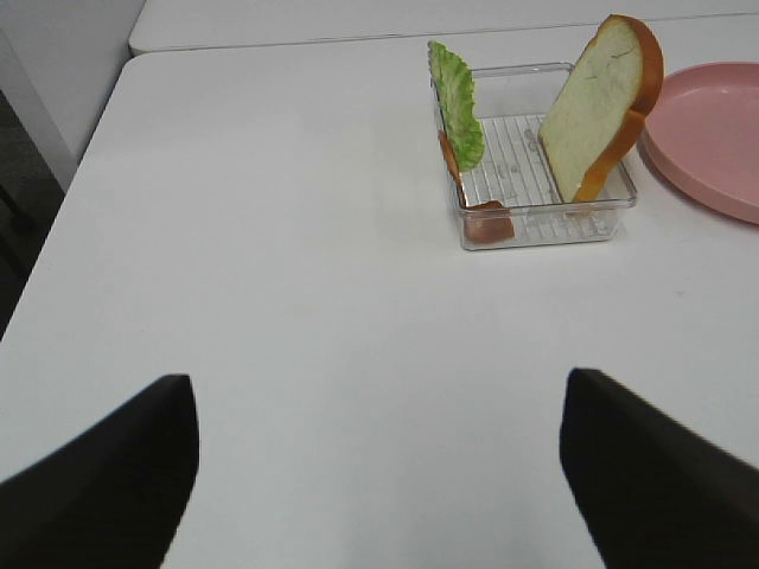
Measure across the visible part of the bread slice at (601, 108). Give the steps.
True size: about 13.5 cm
Edges: (557, 185), (648, 28)
Apparent size = sqrt((648 - 557)^2 + (185 - 28)^2) = 181 px
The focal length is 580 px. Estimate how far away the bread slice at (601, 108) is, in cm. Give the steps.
Distance from the camera = focal length * true size / apparent size = 580 * 13.5 / 181 = 43.3 cm
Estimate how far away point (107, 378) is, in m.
0.407
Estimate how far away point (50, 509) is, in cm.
7.2
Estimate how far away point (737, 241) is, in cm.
46.7
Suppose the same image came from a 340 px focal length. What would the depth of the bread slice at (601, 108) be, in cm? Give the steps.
Distance from the camera = focal length * true size / apparent size = 340 * 13.5 / 181 = 25.4 cm
